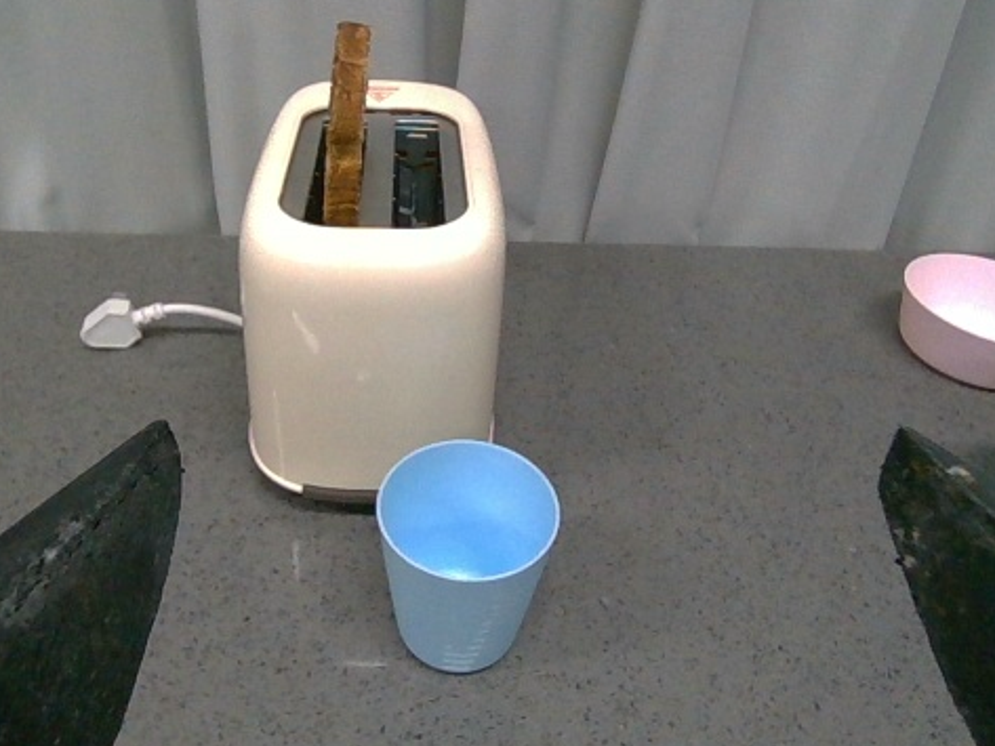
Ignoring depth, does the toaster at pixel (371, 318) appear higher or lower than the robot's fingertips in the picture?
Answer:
Higher.
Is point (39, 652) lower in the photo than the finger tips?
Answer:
Yes.
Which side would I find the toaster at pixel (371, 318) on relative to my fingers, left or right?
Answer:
Left.
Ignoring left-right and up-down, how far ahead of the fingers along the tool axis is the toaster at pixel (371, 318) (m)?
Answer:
Approx. 0.247 metres.
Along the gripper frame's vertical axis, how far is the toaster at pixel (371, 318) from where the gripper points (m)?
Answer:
Down 0.131 metres.
